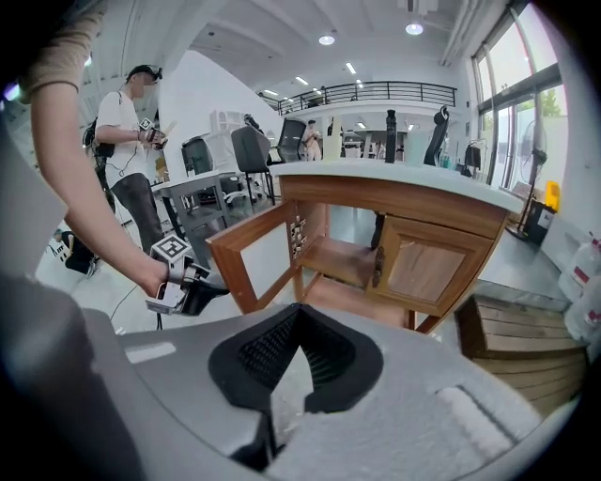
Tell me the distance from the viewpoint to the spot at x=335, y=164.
That's 276mm.
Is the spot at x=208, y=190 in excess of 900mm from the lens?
yes
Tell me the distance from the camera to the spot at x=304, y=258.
545mm from the camera.
